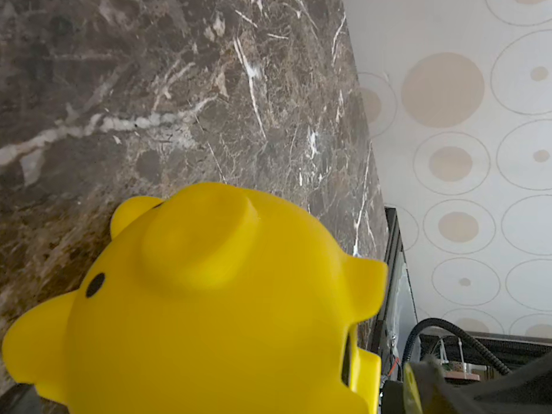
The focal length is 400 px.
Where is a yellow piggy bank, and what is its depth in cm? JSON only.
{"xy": [211, 375], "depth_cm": 9.1}
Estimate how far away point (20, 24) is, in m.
0.143
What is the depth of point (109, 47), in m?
0.177
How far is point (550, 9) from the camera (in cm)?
47.2
